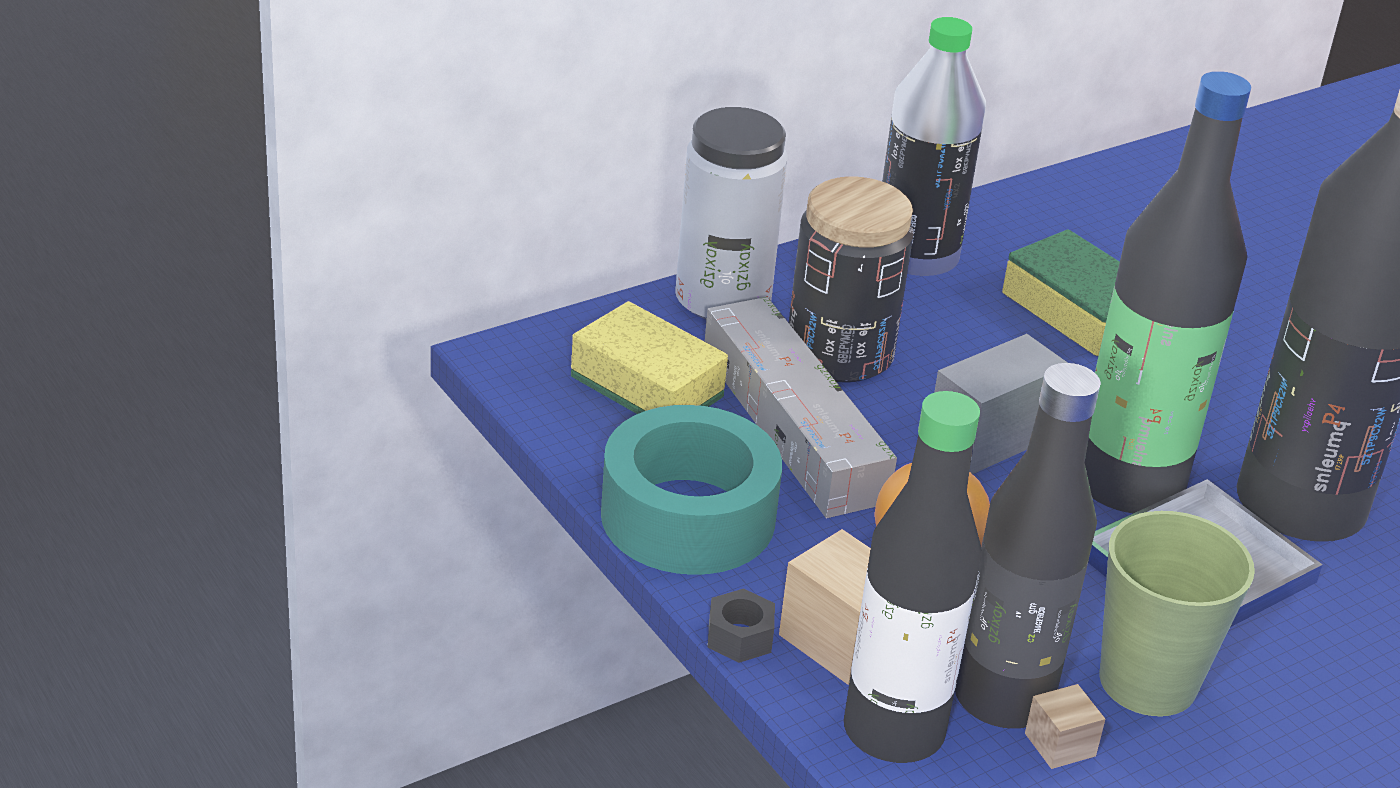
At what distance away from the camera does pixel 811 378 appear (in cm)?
148.5

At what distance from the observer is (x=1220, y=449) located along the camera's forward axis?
4.994ft

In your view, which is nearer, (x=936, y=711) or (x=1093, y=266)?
(x=936, y=711)

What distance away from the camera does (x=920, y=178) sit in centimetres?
162.2

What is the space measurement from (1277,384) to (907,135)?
346 millimetres

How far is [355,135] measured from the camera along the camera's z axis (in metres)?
1.71

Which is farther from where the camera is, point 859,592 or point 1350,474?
point 1350,474

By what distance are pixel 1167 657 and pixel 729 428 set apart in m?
0.32

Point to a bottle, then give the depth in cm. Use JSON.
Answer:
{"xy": [1033, 559], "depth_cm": 121.1}

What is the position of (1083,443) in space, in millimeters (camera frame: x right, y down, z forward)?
(206, 27, 1186)

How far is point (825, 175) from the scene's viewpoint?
203.2cm

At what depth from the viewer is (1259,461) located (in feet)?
4.75

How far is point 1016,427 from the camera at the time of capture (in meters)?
1.48

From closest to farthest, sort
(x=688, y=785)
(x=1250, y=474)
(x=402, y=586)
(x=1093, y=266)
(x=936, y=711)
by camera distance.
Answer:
(x=936, y=711), (x=1250, y=474), (x=1093, y=266), (x=402, y=586), (x=688, y=785)

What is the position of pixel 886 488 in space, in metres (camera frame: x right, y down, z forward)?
(0.116, 0.059, 1.377)

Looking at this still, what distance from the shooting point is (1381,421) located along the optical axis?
1.40 meters

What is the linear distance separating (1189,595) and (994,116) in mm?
886

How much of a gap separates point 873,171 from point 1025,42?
7.55 inches

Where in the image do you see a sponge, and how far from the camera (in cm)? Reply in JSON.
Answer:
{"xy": [1064, 285], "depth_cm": 160.8}
